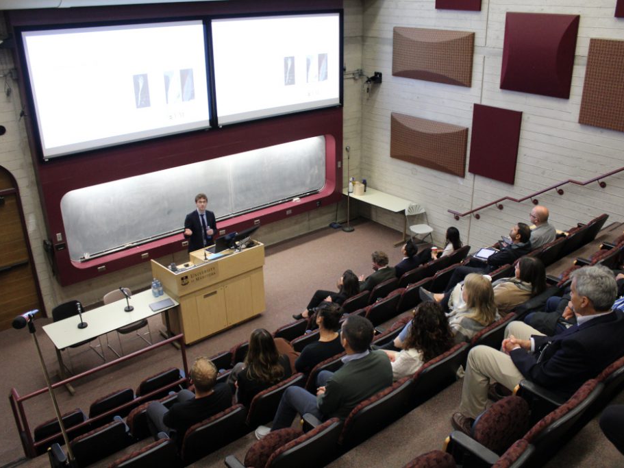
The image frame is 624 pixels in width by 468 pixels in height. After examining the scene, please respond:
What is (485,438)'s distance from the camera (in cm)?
307

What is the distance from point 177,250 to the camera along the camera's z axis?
8911 millimetres

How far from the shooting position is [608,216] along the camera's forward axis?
25.1 ft

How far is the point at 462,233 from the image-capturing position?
32.1ft

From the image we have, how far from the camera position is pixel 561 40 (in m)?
7.50

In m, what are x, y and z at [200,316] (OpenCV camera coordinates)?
(-1.43, 1.05, 7.38)

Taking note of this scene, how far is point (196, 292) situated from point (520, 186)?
5.07 m

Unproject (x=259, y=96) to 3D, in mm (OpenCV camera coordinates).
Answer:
(-835, -2213, 9237)

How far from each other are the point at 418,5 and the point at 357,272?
4.46 m

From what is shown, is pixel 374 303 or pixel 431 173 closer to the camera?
pixel 374 303

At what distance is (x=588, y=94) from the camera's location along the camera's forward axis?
7.48 m

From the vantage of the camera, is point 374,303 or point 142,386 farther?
point 374,303

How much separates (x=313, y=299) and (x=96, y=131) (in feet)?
12.0

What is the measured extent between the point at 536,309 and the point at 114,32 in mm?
6154

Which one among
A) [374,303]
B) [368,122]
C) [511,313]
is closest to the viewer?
[511,313]

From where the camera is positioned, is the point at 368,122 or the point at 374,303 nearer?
the point at 374,303

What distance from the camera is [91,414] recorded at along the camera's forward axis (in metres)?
5.09

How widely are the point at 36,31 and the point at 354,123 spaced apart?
5.75 meters

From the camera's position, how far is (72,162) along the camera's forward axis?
7.53 meters

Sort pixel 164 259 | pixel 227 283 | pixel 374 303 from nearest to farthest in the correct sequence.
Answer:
pixel 374 303 < pixel 227 283 < pixel 164 259

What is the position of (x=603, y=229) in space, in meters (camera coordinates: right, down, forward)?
(3.92, -0.06, 7.59)

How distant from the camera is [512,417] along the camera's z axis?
10.4 feet

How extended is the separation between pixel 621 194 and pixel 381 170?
176 inches
